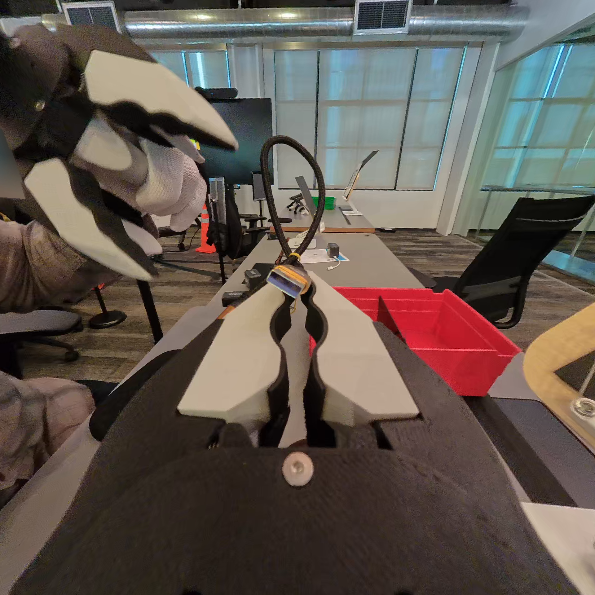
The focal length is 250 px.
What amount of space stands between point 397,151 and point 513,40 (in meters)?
1.770

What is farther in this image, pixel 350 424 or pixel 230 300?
pixel 230 300

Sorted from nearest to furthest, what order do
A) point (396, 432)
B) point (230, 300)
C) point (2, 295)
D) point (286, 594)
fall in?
point (286, 594)
point (396, 432)
point (2, 295)
point (230, 300)

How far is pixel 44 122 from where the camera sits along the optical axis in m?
0.136

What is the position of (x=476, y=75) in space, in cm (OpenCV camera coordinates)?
(277.9, -344.3, 387.6)

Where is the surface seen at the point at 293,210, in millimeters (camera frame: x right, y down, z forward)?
(-35, -850, 2450)

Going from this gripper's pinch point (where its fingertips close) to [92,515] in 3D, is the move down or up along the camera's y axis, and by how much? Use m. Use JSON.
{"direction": "down", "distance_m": 0.055}

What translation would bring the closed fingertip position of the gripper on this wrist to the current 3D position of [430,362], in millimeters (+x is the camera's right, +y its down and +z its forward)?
(196, 111, 214)

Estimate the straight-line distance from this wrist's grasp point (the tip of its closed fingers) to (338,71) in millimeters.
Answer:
5344

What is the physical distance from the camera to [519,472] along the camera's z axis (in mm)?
303

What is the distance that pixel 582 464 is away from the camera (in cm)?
31.1

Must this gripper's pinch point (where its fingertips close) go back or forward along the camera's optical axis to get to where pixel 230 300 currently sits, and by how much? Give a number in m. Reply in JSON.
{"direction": "forward", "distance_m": 0.577}

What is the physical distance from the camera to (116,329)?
1.877 meters

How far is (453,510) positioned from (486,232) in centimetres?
584.8

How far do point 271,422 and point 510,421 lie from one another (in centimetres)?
34.9

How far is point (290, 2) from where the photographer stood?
3451 millimetres

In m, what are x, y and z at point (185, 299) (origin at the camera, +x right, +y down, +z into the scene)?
(-1.050, 0.016, 2.346)

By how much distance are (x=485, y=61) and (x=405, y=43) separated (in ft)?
3.934

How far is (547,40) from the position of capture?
2.854m

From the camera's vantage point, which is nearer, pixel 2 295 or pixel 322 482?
pixel 322 482

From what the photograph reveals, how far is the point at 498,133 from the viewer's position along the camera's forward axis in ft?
13.385

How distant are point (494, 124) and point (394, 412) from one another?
5710 mm

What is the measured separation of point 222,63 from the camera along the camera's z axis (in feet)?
13.134

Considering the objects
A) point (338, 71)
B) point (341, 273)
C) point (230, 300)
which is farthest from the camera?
point (338, 71)

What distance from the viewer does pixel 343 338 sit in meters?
0.087

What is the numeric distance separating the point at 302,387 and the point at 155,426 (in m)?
0.385

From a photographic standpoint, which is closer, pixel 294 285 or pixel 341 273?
pixel 294 285
